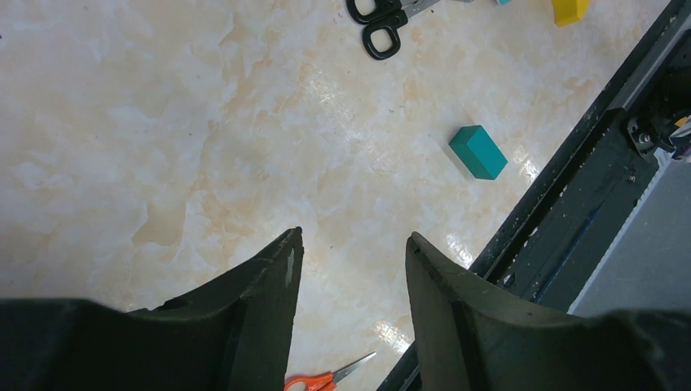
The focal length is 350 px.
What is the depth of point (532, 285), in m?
0.402
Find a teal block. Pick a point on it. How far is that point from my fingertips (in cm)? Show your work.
Where the fingertips would meet: pixel (351, 241), depth ≈ 14.9 cm
Teal block: pixel (473, 147), depth ≈ 32.1 cm
Forward = object depth − fingertip depth = 32.1 − 14.9 = 17.2 cm
Right of the fingertips ≈ 11.2 cm
Down from the fingertips ≈ -6.4 cm
Total distance = √(forward² + right² + down²) = √(17.2² + 11.2² + (-6.4)²) = 21.5 cm
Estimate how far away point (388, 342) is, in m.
0.333
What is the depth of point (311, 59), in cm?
27.8
